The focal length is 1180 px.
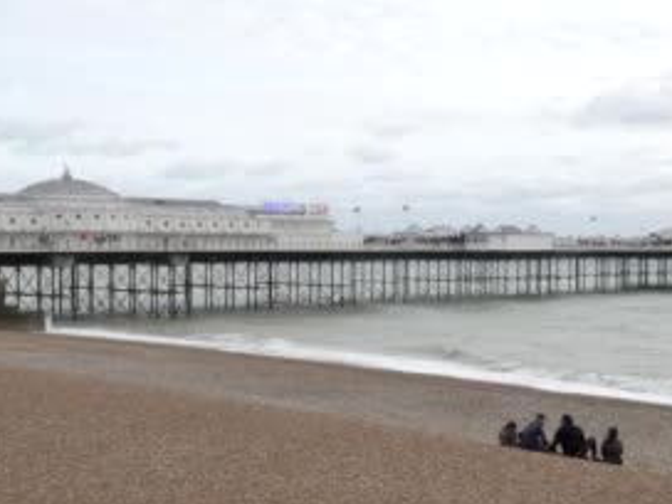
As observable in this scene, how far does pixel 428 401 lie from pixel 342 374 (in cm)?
427

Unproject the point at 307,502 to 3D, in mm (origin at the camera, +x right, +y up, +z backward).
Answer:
(-210, -1890, -8888)

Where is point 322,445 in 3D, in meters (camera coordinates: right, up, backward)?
(-0.13, -1.89, -11.47)

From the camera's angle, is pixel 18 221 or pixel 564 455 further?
pixel 18 221

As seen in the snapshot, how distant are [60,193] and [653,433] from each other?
51.1 meters

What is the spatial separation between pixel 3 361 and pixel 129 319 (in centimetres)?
2191

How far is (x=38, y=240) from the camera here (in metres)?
52.2

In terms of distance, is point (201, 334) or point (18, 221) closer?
point (201, 334)

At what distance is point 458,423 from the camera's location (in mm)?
16618

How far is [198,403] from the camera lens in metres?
14.4

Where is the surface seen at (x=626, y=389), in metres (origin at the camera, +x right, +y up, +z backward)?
(5.55, -2.63, -22.05)

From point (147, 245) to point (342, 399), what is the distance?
3611 centimetres

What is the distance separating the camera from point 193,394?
636 inches

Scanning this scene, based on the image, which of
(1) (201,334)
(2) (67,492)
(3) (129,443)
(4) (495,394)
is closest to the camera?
(2) (67,492)

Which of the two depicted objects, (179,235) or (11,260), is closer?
(11,260)

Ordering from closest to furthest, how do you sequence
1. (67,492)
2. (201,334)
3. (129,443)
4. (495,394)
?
(67,492), (129,443), (495,394), (201,334)

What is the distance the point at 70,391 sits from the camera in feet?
50.0

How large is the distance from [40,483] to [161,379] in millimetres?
11590

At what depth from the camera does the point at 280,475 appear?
392 inches

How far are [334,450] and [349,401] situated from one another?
7.95 meters

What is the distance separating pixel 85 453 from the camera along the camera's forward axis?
1081 cm

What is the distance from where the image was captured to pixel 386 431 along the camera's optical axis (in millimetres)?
12774

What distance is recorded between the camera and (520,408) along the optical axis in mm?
18470
